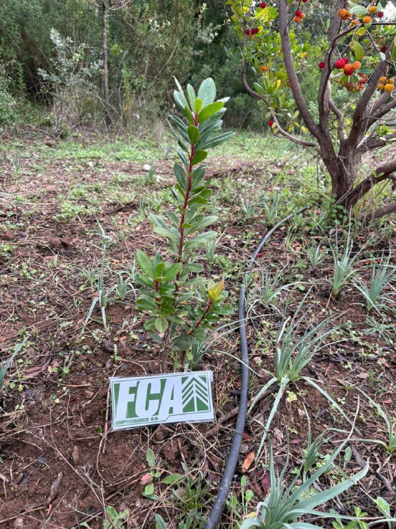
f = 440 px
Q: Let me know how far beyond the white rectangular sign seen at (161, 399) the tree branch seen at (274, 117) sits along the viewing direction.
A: The tree branch seen at (274, 117) is farther by 87.0 cm.
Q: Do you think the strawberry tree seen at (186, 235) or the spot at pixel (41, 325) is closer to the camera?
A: Pretty sure it's the strawberry tree seen at (186, 235).
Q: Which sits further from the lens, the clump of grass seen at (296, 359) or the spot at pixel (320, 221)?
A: The spot at pixel (320, 221), I'd say.
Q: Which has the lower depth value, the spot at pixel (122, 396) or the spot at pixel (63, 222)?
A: The spot at pixel (122, 396), I think.
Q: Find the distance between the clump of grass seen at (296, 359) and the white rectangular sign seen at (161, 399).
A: Approximately 32.4 cm.
